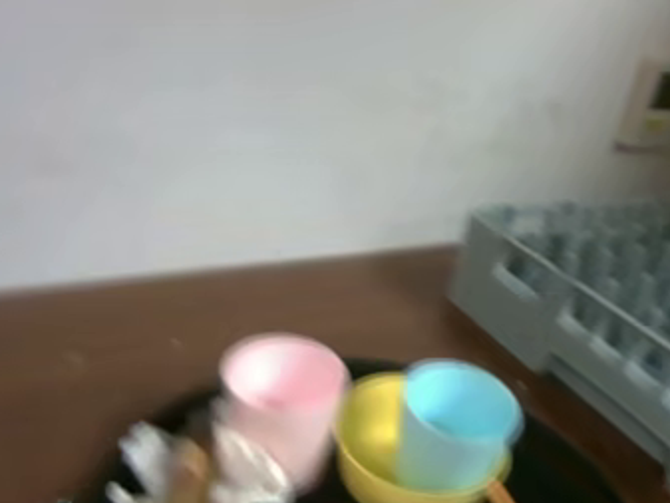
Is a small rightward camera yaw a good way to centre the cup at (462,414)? yes
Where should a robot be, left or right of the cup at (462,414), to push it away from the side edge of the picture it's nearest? right
